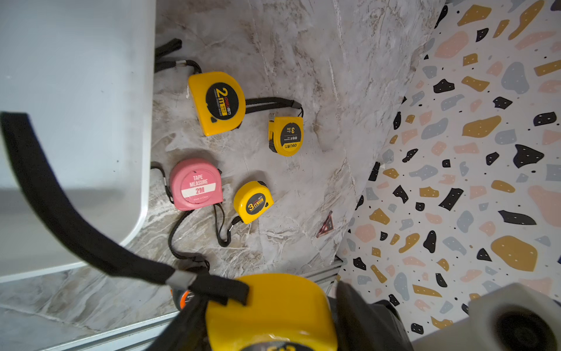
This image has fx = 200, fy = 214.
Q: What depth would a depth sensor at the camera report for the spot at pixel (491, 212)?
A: 41.9 centimeters
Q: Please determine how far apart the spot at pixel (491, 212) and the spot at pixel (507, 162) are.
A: 10.1 centimeters
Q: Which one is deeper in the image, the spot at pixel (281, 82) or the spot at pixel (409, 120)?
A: The spot at pixel (409, 120)
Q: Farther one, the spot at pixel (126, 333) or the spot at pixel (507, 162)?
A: The spot at pixel (507, 162)
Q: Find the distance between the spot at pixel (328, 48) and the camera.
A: 30.1 centimeters
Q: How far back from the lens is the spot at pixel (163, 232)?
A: 25.6 centimeters
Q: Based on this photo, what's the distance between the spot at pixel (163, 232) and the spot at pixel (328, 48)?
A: 34.3 centimeters
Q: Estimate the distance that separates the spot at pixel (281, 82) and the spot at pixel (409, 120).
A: 44.0 centimeters
